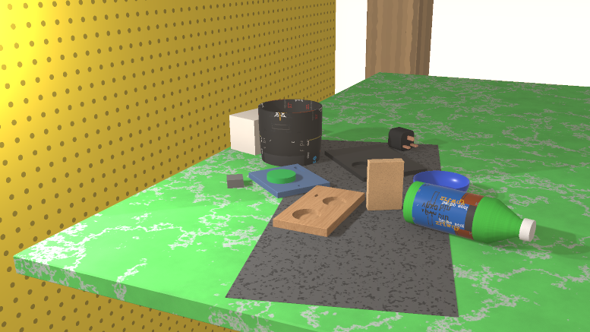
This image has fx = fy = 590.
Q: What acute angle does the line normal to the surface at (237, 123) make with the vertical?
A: 90 degrees.
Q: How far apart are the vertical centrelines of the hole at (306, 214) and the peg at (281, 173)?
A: 17.5 centimetres.
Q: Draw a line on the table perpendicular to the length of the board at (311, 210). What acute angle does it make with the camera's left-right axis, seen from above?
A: 27 degrees.
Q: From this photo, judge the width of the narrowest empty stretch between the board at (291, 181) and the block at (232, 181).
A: 1.8 centimetres.
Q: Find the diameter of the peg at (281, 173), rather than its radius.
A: 5.2 centimetres.
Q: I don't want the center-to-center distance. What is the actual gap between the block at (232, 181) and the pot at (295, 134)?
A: 10.5 centimetres.
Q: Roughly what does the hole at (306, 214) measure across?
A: 4.4 centimetres.
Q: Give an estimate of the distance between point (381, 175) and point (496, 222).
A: 20.4 centimetres.
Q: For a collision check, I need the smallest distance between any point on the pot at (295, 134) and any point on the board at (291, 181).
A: 1.2 centimetres.
